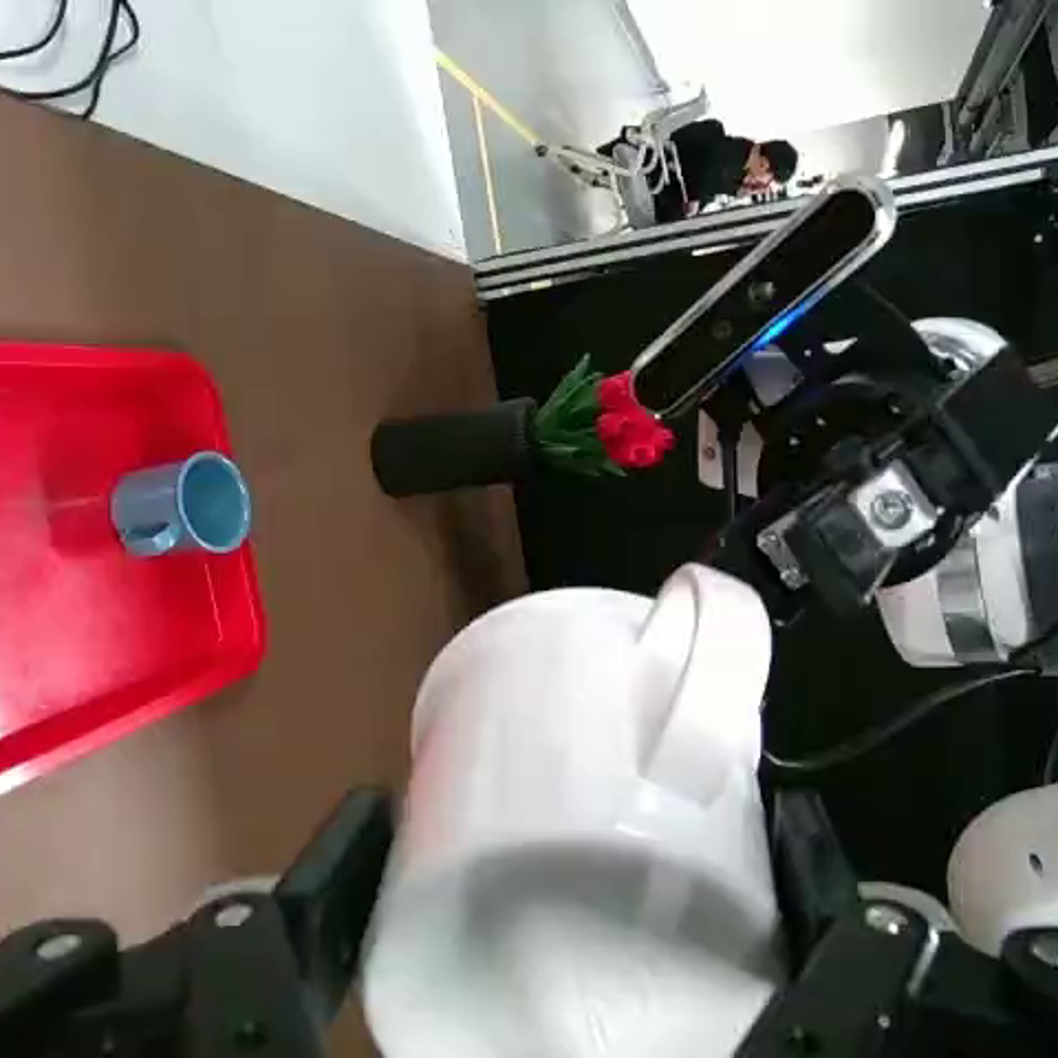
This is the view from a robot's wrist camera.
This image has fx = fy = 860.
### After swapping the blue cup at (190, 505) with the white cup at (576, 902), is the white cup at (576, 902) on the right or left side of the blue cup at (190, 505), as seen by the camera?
Left.

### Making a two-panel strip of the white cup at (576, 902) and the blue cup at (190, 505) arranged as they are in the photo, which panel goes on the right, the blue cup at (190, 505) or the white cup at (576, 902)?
The white cup.

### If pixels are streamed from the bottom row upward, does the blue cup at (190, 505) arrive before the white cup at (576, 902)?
No.

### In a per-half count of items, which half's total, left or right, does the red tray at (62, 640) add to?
Left.

